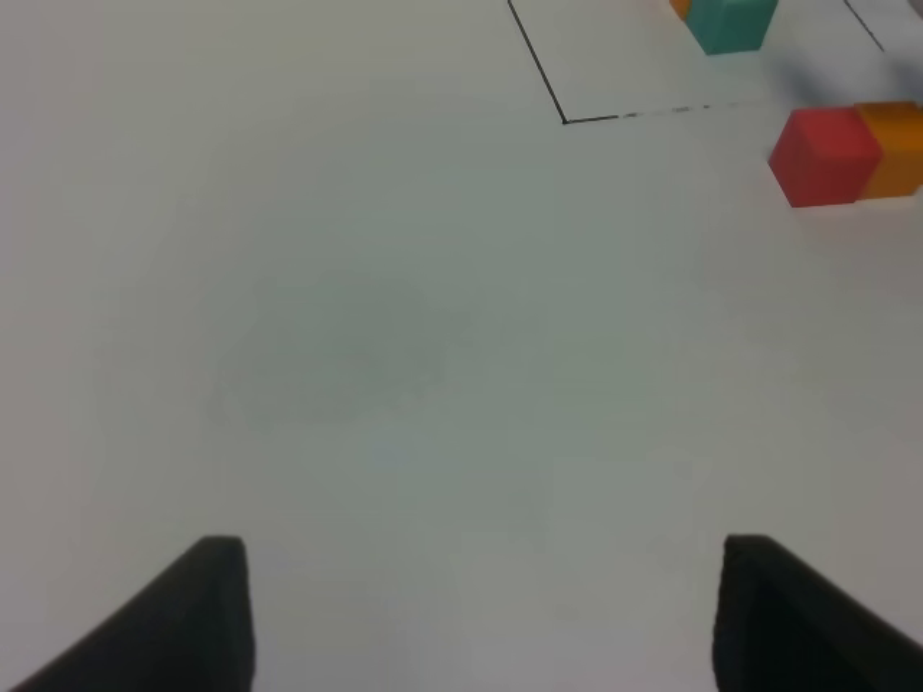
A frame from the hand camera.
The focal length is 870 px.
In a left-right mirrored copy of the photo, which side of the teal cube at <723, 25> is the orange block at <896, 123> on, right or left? left
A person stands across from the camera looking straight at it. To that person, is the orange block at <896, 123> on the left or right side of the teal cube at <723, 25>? left
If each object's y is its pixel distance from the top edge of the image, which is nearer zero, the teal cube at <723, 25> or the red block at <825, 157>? the teal cube
